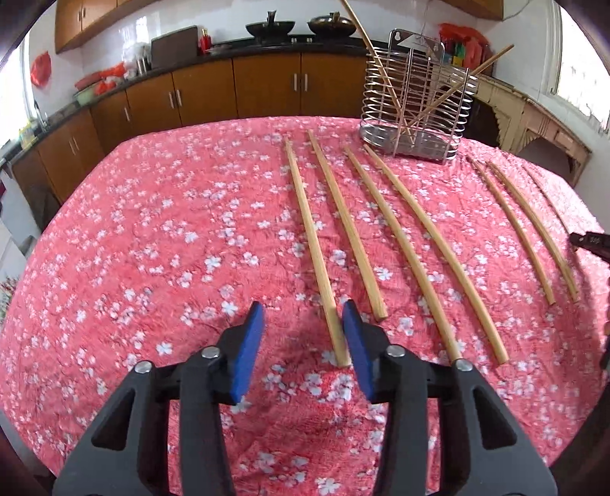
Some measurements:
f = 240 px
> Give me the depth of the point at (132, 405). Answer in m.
~0.043 m
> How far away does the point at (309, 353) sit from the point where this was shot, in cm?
~11.1 cm
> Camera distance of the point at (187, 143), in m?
~0.281 m
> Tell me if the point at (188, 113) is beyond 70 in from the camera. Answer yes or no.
no
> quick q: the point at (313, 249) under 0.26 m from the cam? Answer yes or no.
yes
